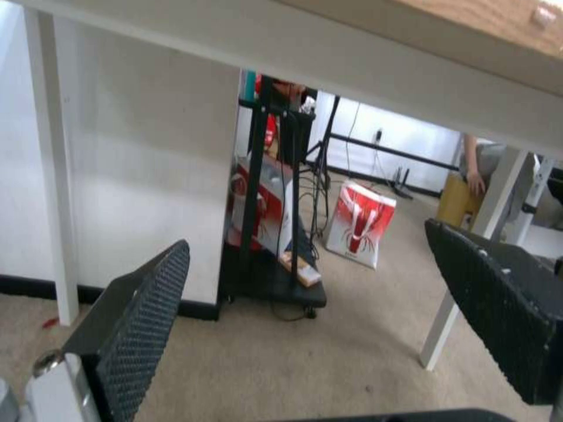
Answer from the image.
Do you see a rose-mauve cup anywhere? No
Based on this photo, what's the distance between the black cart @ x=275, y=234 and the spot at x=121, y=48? About 67.4 cm
